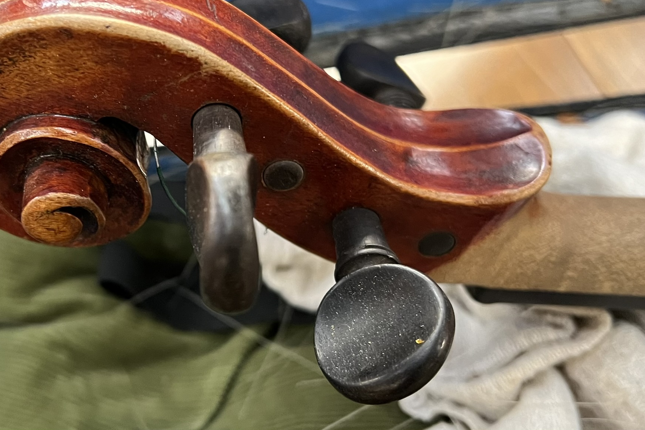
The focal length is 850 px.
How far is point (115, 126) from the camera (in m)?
0.149
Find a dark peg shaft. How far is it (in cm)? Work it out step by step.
Position in the image: (222, 211)
Edge pixels: (216, 104), (231, 312)
Span in pixels = sqrt((231 - 216)^2 + (312 - 104)^2) = 209 px
Actual span: about 3.0 cm
Distance from the camera = focal length * actual span / span in pixels = 850 * 3.0 / 209 = 12.2 cm
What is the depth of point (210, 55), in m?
0.142
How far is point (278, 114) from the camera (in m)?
0.151
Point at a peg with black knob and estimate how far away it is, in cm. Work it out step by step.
Position in the image: (379, 317)
Edge pixels: (357, 208), (395, 400)
Span in pixels = sqrt((395 - 357)^2 + (400 - 208)^2) = 196 px
Actual span: about 3.1 cm
Distance from the camera = focal length * actual span / span in pixels = 850 * 3.1 / 196 = 13.4 cm
